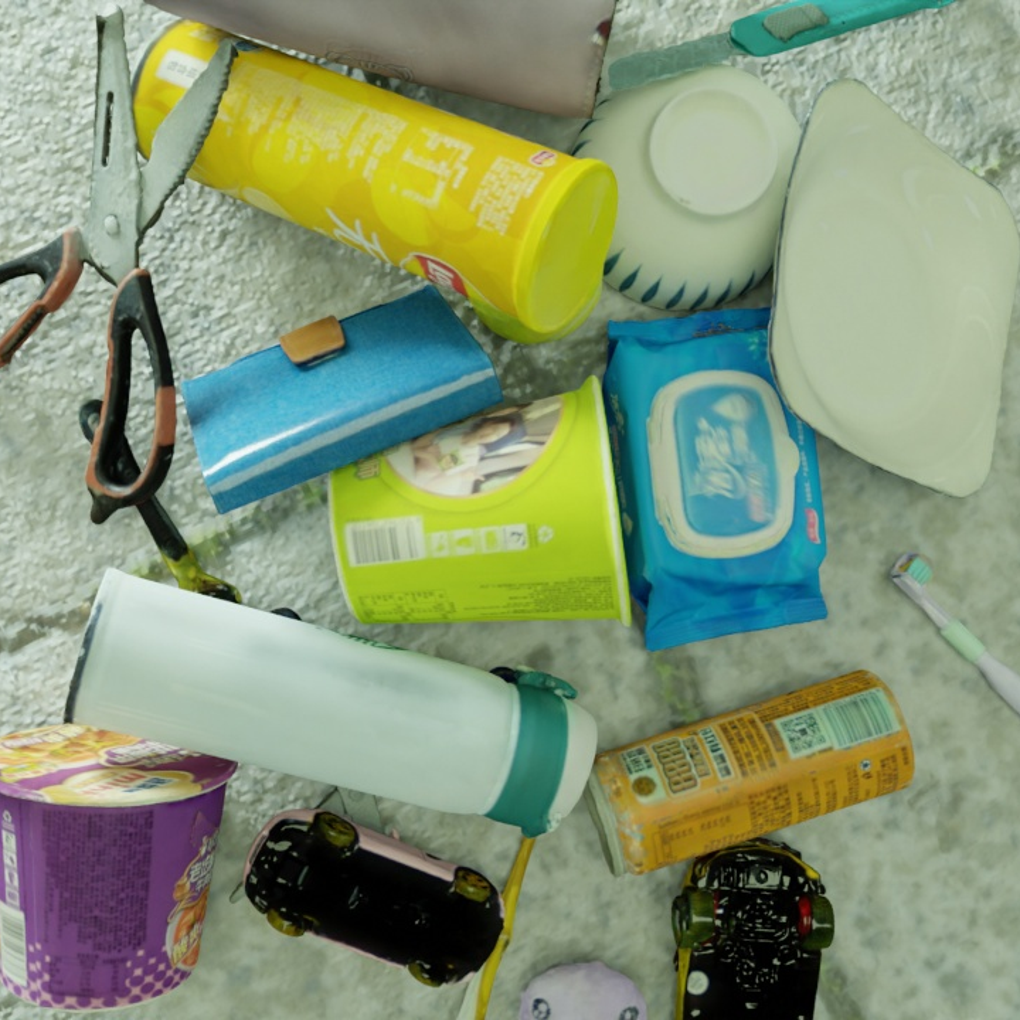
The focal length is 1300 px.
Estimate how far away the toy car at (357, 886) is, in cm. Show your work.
Edges: (250, 850), (494, 947)
Real size parallel to the image plane ≈ 11.9 cm
Size in pixels = √((494 - 250)² + (947 - 850)²) = 263 px
Depth = focal length × real size / size in pixels = 1300 × 11.9 / 263 = 58.8 cm
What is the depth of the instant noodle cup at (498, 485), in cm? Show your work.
Edges: (328, 501), (618, 501)
Real size parallel to the image plane ≈ 12.9 cm
Size in pixels = 618 - 328 = 290 px
Depth = focal length × real size / size in pixels = 1300 × 12.9 / 290 = 57.8 cm
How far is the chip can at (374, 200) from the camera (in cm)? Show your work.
Edges: (131, 104), (601, 267)
Real size parallel to the image plane ≈ 21.3 cm
Size in pixels = √((601 - 131)² + (267 - 104)²) = 497 px
Depth = focal length × real size / size in pixels = 1300 × 21.3 / 497 = 55.7 cm
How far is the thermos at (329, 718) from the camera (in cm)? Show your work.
Edges: (83, 640), (589, 779)
Real size parallel to the image plane ≈ 22.7 cm
Size in pixels = √((589 - 83)² + (779 - 640)²) = 525 px
Depth = focal length × real size / size in pixels = 1300 × 22.7 / 525 = 56.2 cm
